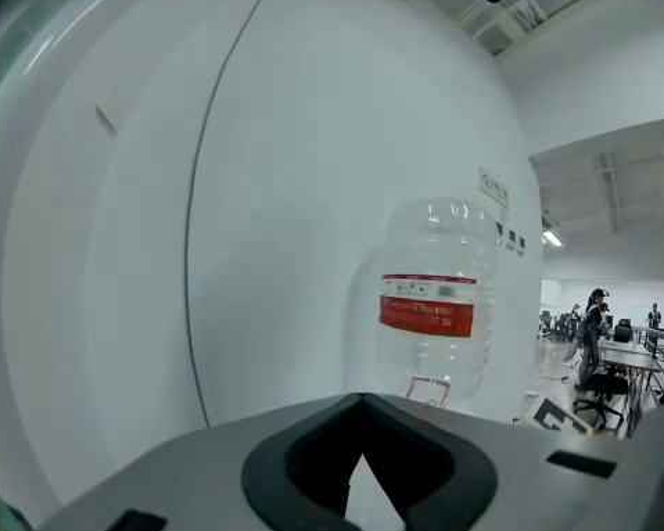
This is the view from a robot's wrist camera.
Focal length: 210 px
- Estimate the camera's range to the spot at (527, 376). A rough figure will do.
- Roughly 0.78 meters
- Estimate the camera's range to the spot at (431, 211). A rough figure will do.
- Roughly 0.35 meters
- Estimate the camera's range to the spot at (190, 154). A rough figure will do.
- Roughly 0.40 meters
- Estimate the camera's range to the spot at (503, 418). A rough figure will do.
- Roughly 0.68 meters
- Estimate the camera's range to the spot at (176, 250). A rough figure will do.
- Roughly 0.38 meters
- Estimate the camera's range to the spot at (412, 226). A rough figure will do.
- Roughly 0.36 meters
